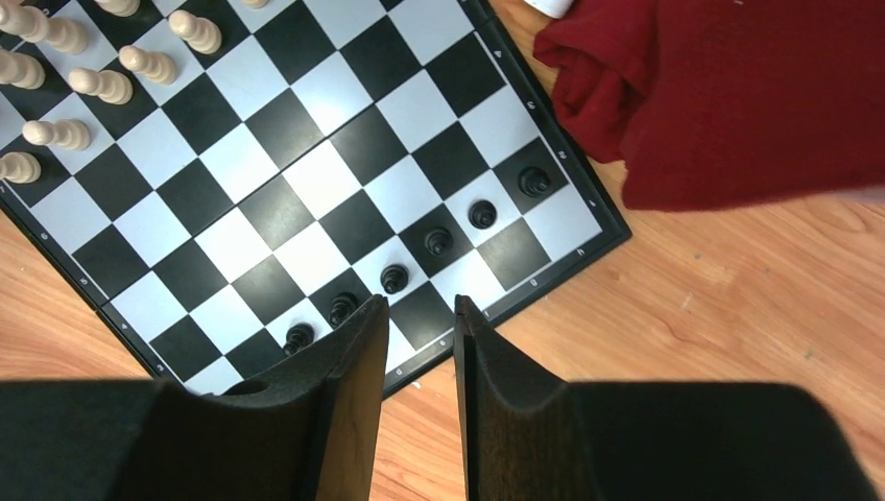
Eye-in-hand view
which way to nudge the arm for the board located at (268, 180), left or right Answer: left
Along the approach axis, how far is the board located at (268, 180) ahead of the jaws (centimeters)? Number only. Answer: 10.4
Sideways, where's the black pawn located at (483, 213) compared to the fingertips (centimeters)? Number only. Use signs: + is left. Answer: -3.0
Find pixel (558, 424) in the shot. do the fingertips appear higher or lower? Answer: higher
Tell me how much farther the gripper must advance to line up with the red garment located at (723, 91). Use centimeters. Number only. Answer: 2.7
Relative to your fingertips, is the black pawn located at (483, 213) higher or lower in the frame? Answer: higher
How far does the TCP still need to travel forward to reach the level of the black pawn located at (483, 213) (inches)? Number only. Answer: 3.6
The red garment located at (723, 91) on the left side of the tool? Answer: nope
